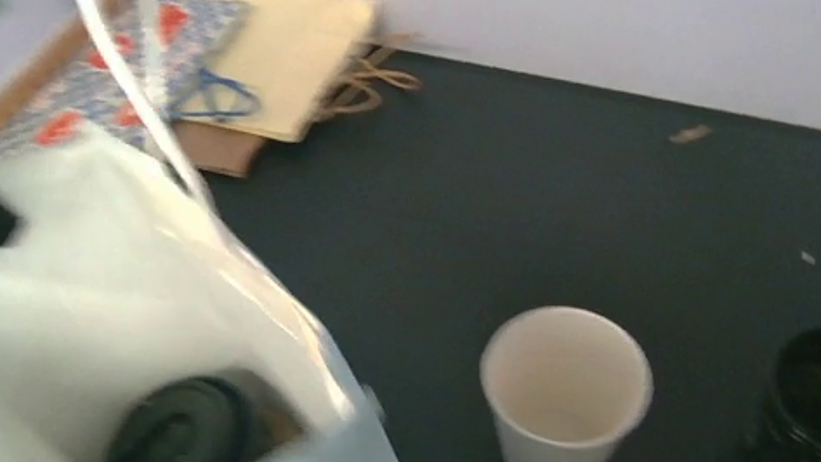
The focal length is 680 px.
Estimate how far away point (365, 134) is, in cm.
66.6
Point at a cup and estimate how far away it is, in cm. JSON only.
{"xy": [566, 379], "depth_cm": 42.3}
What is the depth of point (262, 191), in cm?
63.0
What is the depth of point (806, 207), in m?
0.57
